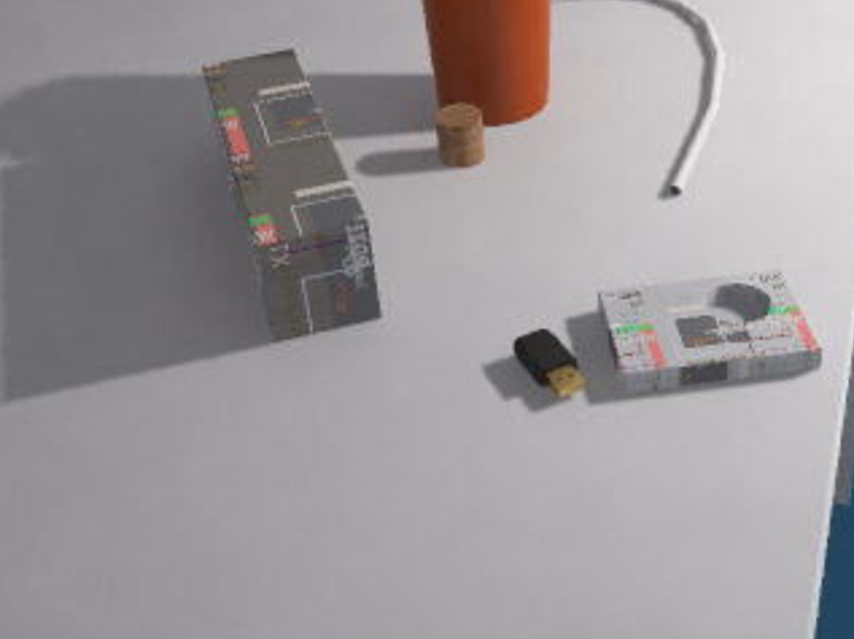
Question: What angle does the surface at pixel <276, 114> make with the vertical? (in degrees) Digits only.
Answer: 90

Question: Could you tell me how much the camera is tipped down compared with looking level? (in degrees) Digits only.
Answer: 37

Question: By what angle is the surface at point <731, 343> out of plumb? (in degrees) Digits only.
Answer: 89

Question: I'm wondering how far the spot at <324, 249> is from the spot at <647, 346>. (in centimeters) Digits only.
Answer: 14.2

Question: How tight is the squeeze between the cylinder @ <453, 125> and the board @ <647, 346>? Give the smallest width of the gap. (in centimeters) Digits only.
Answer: 14.2

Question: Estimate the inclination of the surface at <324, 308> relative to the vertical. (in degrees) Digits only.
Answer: 0

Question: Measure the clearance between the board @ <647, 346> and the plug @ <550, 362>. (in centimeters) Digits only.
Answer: 1.5

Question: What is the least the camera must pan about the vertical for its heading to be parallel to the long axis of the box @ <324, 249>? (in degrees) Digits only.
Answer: 11

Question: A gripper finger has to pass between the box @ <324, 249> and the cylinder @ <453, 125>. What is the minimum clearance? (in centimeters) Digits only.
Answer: 6.0

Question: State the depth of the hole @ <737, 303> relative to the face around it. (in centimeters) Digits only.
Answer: 0.9

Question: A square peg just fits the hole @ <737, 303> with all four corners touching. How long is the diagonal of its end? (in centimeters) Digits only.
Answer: 2.9

